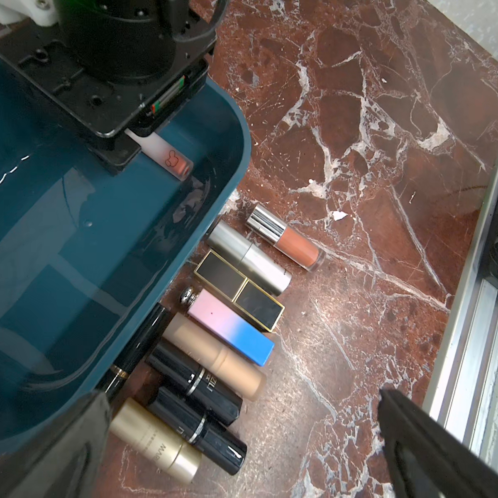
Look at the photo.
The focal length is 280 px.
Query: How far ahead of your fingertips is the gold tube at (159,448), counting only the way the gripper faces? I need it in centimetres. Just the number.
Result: 4.5
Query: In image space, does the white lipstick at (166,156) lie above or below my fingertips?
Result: above
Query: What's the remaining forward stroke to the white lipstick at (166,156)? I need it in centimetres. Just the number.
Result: 18.6
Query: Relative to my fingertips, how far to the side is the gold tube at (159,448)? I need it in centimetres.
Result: 5.3 left
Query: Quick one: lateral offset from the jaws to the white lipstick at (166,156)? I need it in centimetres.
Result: 6.4 left
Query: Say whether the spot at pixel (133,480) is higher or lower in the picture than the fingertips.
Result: lower
